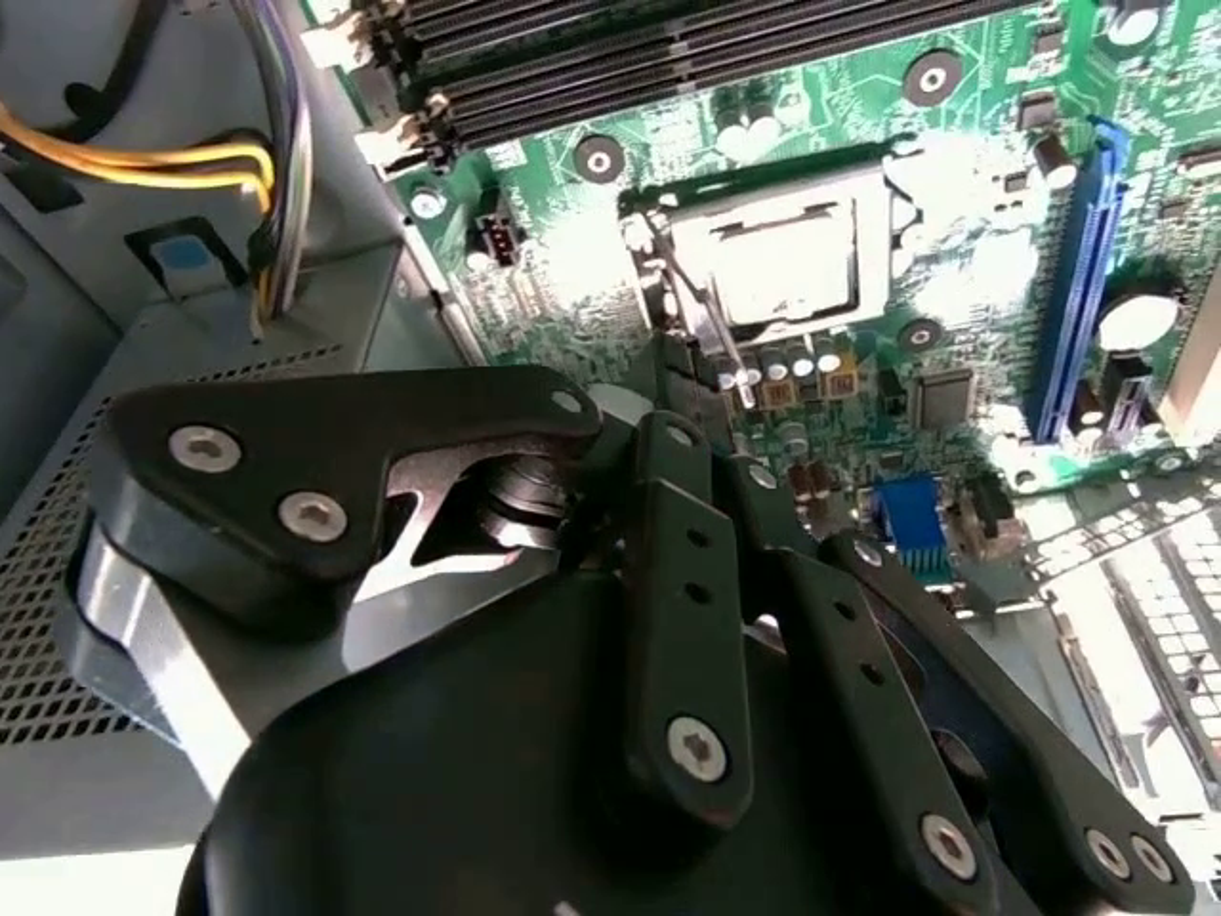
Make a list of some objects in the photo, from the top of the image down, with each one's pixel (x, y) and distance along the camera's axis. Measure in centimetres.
yellow cable: [220, 151], 13.9 cm
green motherboard: [525, 233], 19.4 cm
blue expansion slot: [1067, 331], 20.2 cm
blue expansion slot: [905, 510], 26.1 cm
perforated metal power supply: [124, 787], 11.7 cm

